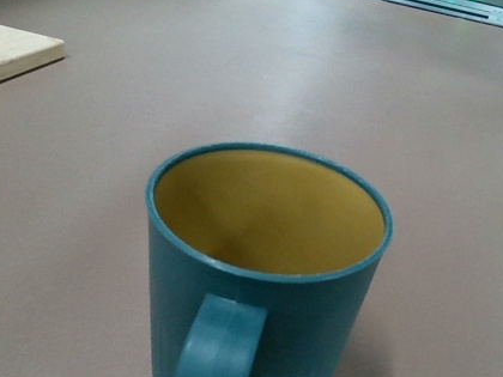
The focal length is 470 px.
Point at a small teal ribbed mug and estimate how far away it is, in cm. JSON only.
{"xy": [271, 236], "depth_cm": 19.5}
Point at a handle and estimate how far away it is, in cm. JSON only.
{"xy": [217, 356], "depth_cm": 11.3}
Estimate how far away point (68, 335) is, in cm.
20.9
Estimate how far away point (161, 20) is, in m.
0.711
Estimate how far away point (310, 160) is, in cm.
17.6
